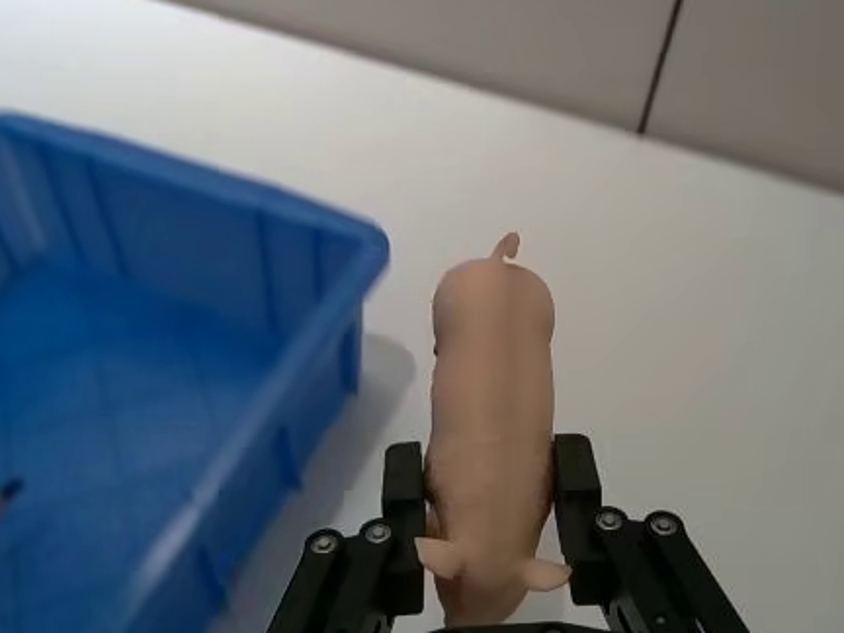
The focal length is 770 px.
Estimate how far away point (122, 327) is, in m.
0.320
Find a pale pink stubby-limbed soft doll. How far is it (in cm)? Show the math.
Pixel: (489, 370)
Opposite edges: (431, 431), (554, 426)
Size in pixels = sqrt((554 - 431)**2 + (431 - 426)**2) = 123 px
True size ~ 2.7 cm
Depth = focal length * true size / size in pixels = 770 * 2.7 / 123 = 16.9 cm
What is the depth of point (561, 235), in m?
0.394
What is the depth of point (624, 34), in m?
0.440
